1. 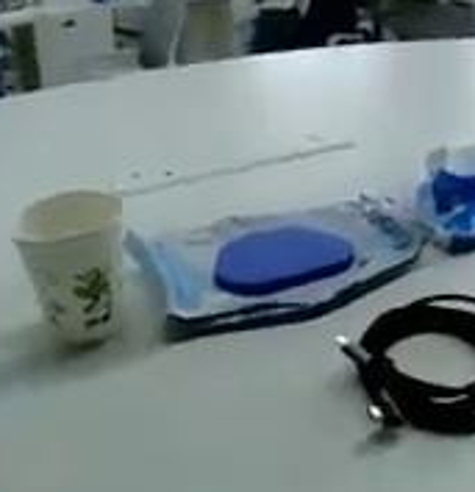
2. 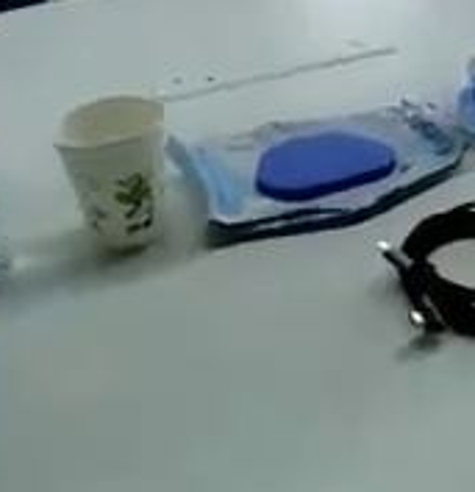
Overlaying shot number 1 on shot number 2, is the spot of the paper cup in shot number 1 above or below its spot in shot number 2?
Below
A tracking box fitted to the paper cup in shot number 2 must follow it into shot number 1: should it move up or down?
Down
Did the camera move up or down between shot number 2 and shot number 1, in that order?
Up
